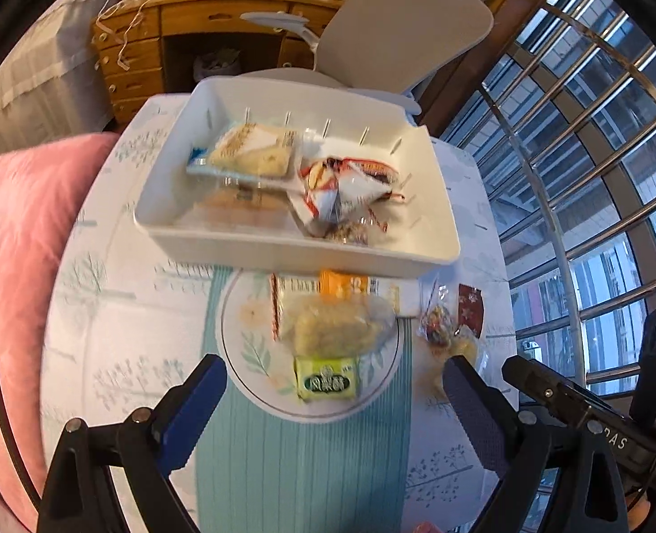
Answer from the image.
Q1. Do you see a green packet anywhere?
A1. Yes.

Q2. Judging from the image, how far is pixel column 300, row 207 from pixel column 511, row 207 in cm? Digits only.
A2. 160.7

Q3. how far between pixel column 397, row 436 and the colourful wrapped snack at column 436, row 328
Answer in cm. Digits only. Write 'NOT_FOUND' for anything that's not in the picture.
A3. 12.8

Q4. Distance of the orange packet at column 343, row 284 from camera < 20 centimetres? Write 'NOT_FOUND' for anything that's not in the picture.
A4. No.

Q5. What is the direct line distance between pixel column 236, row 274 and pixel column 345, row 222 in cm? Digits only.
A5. 13.2

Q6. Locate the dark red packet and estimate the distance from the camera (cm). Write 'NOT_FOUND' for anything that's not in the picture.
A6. column 469, row 309, 33.0 centimetres

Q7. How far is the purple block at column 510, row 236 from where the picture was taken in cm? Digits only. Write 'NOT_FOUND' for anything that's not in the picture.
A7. NOT_FOUND

